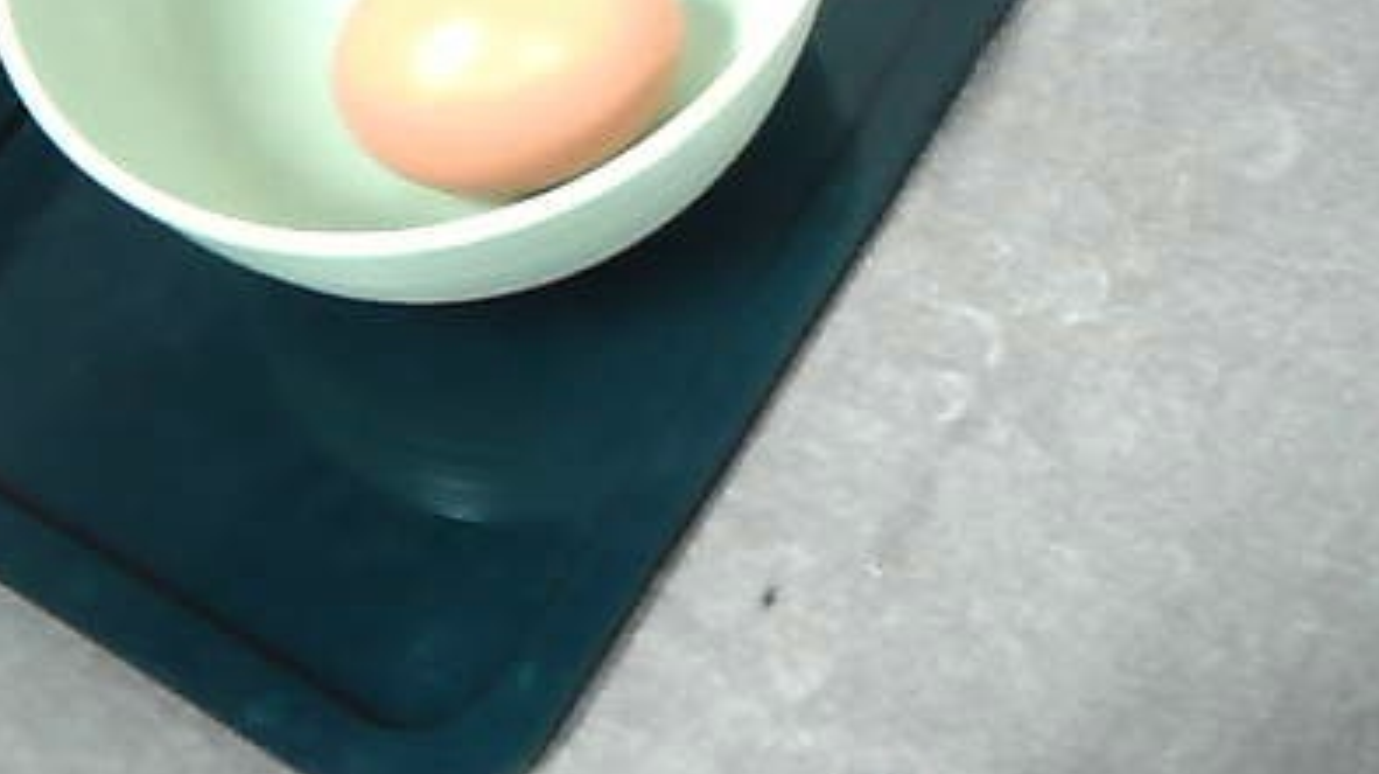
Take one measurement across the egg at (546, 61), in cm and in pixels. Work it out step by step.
Real size ≈ 5.6 cm
Edge pixels: (334, 61), (680, 61)
Size in pixels = 680 - 334 = 346 px
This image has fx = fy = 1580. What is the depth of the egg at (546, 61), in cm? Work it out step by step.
Depth = focal length * real size / size in pixels = 1580 * 5.6 / 346 = 25.6 cm
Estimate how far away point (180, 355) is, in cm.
28.2
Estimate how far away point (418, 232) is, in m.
0.223
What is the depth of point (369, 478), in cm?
26.9
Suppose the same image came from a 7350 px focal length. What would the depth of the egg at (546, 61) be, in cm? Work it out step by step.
Depth = focal length * real size / size in pixels = 7350 * 5.6 / 346 = 119.0 cm
